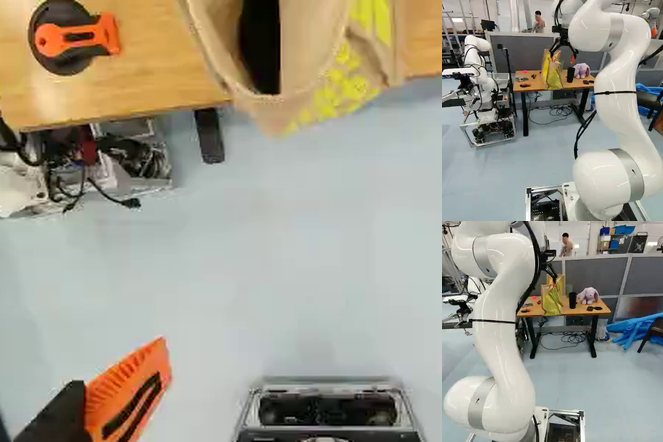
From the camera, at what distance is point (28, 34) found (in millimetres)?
547

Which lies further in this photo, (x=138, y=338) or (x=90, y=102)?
(x=138, y=338)

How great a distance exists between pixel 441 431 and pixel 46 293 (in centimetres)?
152.3

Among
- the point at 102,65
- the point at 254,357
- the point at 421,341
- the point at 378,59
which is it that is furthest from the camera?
the point at 254,357

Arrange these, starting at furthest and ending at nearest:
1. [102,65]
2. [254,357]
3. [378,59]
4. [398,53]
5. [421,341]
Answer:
[254,357]
[421,341]
[102,65]
[398,53]
[378,59]

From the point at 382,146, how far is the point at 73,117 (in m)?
0.85

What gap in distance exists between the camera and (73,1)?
527 mm

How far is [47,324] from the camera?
4.720ft

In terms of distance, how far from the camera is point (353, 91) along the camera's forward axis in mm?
395

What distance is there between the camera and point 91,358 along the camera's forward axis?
1.41 m

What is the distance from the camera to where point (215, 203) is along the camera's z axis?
1217mm

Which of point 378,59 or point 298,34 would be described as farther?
point 378,59

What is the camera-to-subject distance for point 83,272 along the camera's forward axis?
1.38m

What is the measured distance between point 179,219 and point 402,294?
2.594ft

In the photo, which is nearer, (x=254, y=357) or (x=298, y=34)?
(x=298, y=34)

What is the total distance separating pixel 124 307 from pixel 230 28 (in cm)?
119.2

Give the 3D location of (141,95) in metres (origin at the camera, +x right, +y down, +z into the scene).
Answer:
(-0.094, -0.156, 0.517)

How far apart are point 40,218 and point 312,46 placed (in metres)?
1.26

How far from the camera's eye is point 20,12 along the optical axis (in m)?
0.55

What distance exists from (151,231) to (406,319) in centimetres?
91.5

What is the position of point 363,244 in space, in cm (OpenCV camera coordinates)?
(46.0, 7.1, 108.7)

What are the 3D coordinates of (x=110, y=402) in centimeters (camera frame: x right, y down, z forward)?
(-4.1, 6.8, 13.7)

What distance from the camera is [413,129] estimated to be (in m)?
1.02
